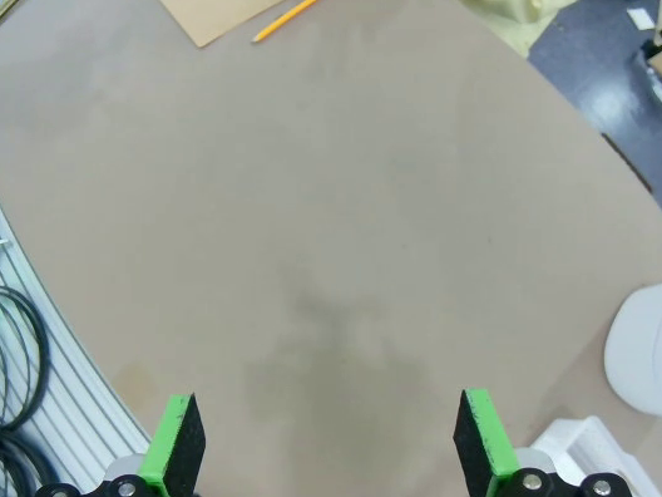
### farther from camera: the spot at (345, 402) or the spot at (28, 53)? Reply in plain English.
I think the spot at (28, 53).

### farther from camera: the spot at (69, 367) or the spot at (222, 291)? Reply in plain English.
I think the spot at (69, 367).

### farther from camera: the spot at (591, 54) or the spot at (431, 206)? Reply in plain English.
I think the spot at (591, 54).

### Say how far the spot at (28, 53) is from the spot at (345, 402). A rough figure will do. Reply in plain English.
About 0.63 m, straight-line.

